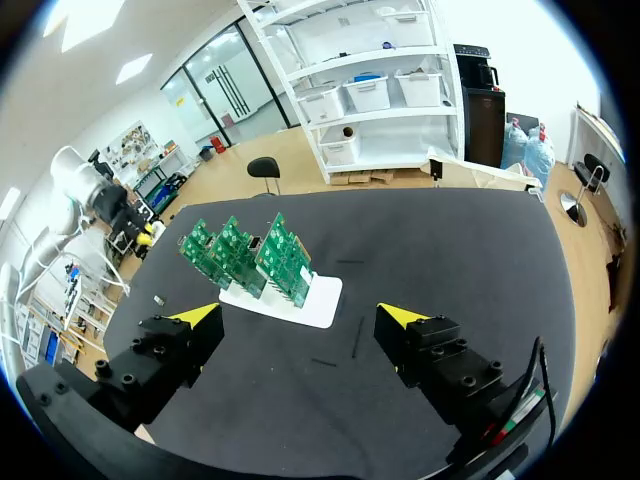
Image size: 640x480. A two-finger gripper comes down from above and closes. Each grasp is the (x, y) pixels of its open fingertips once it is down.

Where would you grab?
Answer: [[246, 266], [303, 242]]

